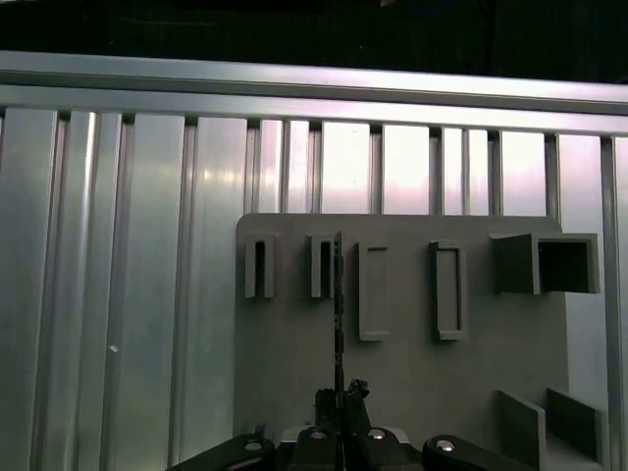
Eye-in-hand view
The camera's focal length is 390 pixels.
Camera-to-spot at pixel (248,162) range? Answer in cm. -> around 24.8 cm
the depth at the spot at pixel (574,446)? Answer in cm. -> around 21.5 cm
Tell me if the spot at pixel (482,53) is beyond 50 cm from the camera. -> yes
In this photo, does the spot at pixel (156,401) lie less than 44 cm from the point the shot was taken from? -> yes
Given the spot at pixel (596,35) and the spot at pixel (100,110), return the one closer to the camera. -> the spot at pixel (100,110)
